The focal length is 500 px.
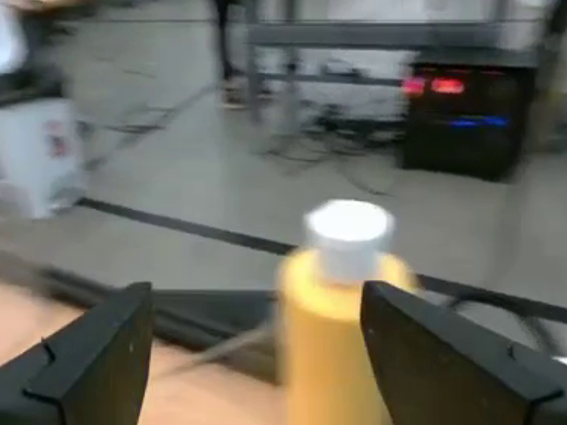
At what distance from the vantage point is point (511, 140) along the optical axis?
2121 millimetres

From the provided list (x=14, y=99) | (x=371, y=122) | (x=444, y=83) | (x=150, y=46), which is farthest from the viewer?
(x=150, y=46)

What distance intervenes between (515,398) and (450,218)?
1.993 m

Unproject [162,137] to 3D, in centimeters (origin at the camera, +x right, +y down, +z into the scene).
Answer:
(-70.6, -43.2, 277.9)

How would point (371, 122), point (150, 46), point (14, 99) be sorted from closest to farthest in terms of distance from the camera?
point (14, 99) → point (371, 122) → point (150, 46)

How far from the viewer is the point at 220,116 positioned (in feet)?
9.819

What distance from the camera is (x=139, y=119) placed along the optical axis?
9.927 ft

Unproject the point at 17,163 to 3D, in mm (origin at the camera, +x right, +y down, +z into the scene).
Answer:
(-1104, -204, 1902)

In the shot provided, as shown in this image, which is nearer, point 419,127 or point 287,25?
point 419,127

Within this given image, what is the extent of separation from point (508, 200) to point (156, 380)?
197.3 cm

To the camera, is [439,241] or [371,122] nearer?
[439,241]

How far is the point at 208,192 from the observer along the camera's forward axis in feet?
7.314

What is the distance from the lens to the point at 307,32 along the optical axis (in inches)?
95.58

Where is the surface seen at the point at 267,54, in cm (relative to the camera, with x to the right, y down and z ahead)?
(-10.3, -89.7, 281.0)

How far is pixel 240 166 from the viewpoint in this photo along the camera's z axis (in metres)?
2.418

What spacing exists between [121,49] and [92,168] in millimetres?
2463

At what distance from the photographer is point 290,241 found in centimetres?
188.5

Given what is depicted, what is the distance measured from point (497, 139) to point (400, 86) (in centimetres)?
59.0

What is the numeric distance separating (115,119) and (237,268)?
5.836 ft

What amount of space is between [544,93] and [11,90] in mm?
2079

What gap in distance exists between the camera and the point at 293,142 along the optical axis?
2618 mm

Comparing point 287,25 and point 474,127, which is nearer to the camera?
point 474,127

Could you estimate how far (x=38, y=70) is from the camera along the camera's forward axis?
2.041 meters
